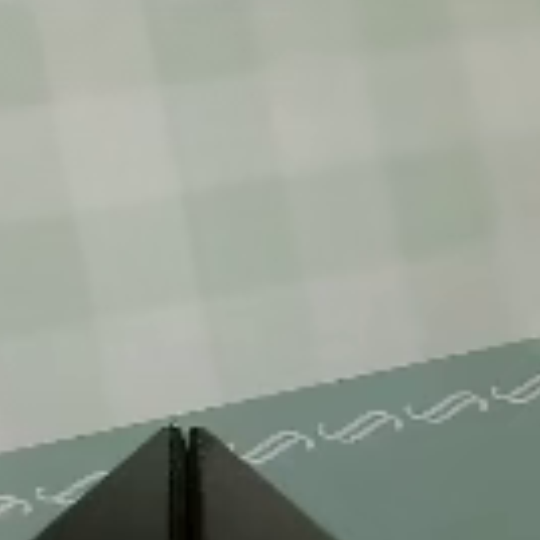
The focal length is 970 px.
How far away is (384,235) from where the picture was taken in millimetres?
366

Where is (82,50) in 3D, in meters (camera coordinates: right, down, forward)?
(-0.067, -0.078, 0.344)

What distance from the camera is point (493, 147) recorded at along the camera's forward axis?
380mm

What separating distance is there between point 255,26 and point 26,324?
0.14m

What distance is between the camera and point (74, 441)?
33.3 centimetres

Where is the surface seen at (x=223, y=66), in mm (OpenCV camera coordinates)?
(-17, -74, 356)

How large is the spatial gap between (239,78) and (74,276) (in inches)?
3.71

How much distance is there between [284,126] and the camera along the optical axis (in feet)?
1.18

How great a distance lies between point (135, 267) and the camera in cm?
34.3

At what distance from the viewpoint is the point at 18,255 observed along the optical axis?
0.33 m

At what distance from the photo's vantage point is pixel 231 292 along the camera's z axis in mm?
351

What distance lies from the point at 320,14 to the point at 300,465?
0.549 ft

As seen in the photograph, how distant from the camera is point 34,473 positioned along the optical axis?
0.33 m

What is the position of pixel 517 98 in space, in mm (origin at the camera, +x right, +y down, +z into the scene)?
(95, -66, 384)

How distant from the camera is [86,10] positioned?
1.135 feet

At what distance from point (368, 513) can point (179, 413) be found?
0.262ft

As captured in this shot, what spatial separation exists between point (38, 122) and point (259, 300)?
3.98 inches

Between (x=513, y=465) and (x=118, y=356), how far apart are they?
0.15 metres
